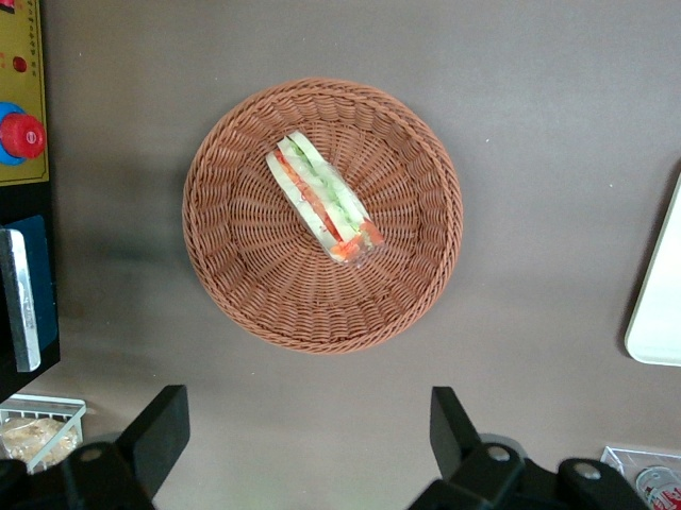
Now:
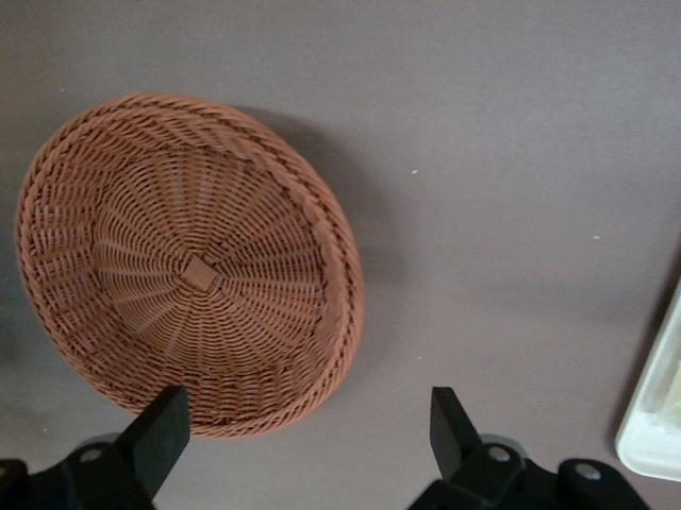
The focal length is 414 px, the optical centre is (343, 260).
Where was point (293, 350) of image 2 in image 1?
[390, 282]
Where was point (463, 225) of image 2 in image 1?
[520, 179]
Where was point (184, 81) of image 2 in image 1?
[319, 72]
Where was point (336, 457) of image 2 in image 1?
[413, 376]
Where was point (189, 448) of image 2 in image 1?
[287, 380]
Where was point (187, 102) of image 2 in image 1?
[345, 84]
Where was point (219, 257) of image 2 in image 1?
hidden
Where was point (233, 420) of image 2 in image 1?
[347, 337]
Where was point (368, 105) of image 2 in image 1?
[457, 92]
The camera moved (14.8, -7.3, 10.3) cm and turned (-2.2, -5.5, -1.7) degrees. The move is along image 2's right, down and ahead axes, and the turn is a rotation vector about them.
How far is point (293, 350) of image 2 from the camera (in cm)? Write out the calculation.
Same point in image 1: (390, 282)
Lens distortion: small
Corrected for the turn = (390, 282) rotated by (2.2, 5.5, 1.7) degrees = (430, 268)
Disparity in x = 430 - 293 = 137 px
Pixels from centre = 430 - 343 = 87 px
Depth = (focal length * move right - pixels from centre * move ahead) / disparity = (414 * 14.8 - 87 * 10.3) / 137 = (6127.2 - 896.1) / 137 = 5231.1 / 137 = 38.2 cm
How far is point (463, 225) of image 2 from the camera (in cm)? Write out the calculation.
Same point in image 1: (520, 179)
Lens distortion: small
Corrected for the turn = (520, 179) rotated by (2.2, 5.5, 1.7) degrees = (574, 164)
Disparity in x = 574 - 463 = 111 px
Pixels from centre = 574 - 343 = 231 px
Depth = (focal length * move right - pixels from centre * move ahead) / disparity = (414 * 14.8 - 231 * 10.3) / 111 = (6127.2 - 2379.3) / 111 = 3747.9 / 111 = 33.8 cm
